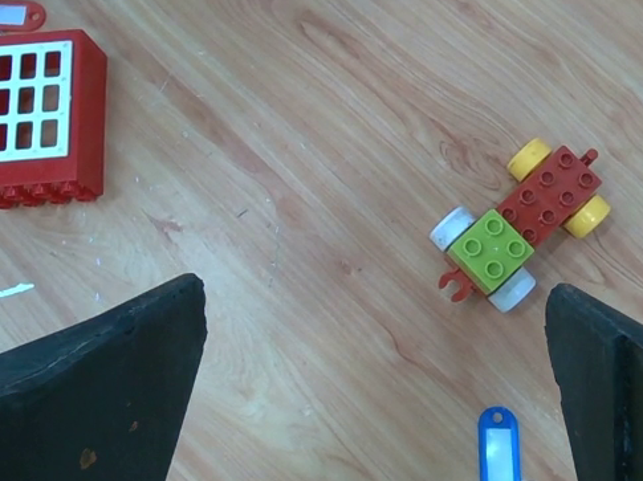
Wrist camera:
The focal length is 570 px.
For the small blue-tagged key to reach the toy car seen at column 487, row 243, which vertical direction in the image does it need to move?
Answer: up
If the goal is to move the gripper away from the toy car, is the correct sideways direction left or right?
Answer: left
Need to move the gripper away from the small blue-tagged key — which way sideways should it go?
Answer: left
